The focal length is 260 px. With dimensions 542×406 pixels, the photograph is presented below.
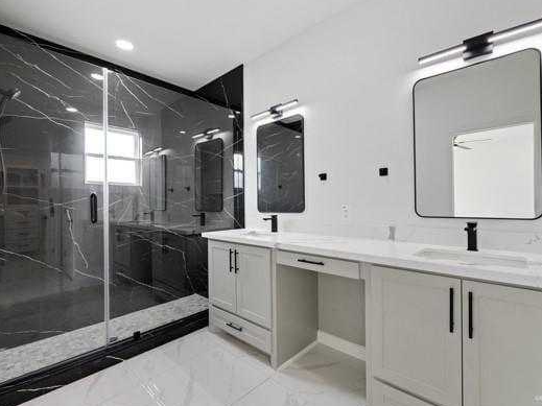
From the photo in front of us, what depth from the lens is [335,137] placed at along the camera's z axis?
203 cm

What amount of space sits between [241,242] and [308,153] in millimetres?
944

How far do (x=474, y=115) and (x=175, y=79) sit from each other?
117 inches

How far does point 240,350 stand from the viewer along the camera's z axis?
2.03 meters

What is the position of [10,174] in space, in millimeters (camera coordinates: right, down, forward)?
(-1981, -215, 2013)

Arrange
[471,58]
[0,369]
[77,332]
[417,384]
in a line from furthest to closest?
1. [77,332]
2. [0,369]
3. [471,58]
4. [417,384]

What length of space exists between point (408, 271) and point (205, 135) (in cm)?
250

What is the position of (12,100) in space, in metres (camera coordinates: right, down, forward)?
(-1.97, -0.78, 2.01)

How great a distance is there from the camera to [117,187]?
2.41 metres

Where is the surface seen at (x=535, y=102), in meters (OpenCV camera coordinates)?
(1.35, -0.51, 1.27)

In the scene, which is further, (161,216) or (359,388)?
(161,216)

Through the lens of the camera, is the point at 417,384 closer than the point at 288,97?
Yes

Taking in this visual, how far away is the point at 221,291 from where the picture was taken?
2170mm

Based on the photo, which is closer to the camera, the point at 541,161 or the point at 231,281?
the point at 541,161

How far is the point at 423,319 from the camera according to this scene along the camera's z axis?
115 centimetres

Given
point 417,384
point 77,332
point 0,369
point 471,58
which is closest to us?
point 417,384

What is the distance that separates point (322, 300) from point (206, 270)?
1.41 m

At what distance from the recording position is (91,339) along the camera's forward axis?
7.09 feet

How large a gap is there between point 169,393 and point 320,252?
1.26 metres

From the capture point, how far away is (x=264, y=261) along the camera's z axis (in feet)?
5.97

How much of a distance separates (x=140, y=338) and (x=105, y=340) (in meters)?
0.29

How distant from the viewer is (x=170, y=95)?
9.29 feet

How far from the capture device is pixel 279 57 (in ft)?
7.96
